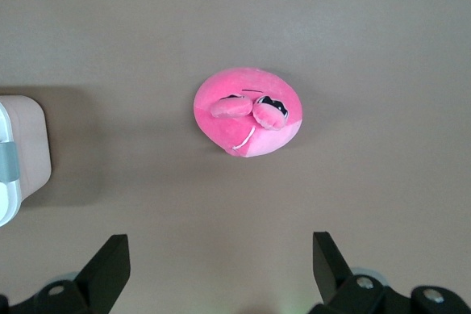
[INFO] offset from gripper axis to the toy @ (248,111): right 2.3 cm, then up 4.5 cm
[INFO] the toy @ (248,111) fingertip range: 29.8 cm
